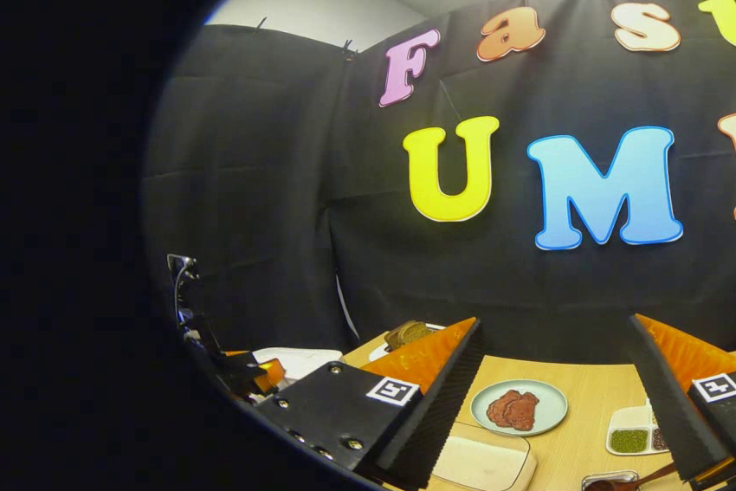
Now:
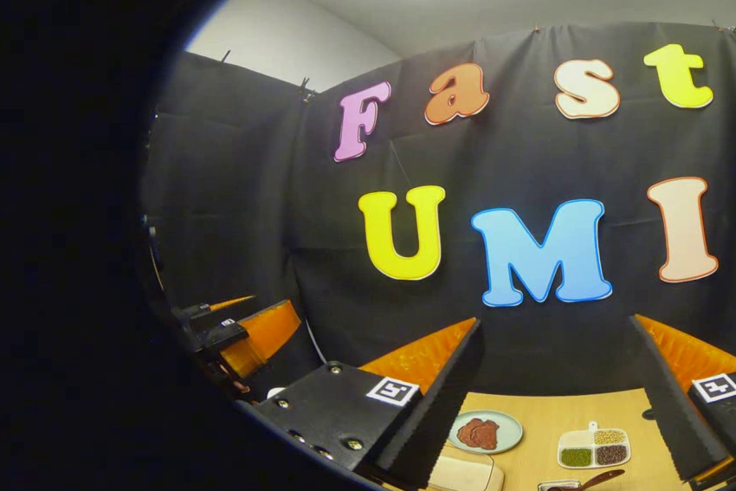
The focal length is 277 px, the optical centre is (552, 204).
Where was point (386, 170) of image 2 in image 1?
[435, 107]
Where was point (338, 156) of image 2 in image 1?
[383, 101]
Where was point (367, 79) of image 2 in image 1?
[414, 31]
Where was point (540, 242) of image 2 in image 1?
[604, 173]
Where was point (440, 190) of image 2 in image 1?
[493, 121]
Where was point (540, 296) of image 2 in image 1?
[602, 237]
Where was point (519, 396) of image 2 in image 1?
[567, 363]
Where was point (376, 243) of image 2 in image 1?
[419, 182]
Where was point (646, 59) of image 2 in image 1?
[700, 6]
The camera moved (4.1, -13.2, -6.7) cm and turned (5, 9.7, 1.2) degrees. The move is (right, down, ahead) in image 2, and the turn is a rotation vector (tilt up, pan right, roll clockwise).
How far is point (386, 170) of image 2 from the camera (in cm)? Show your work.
Same point in image 1: (435, 107)
Lens distortion: too large to triangulate
Depth by eye: about 74.7 cm
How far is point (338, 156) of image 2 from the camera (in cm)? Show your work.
Same point in image 1: (383, 101)
Lens distortion: too large to triangulate
Depth by eye: about 74.9 cm
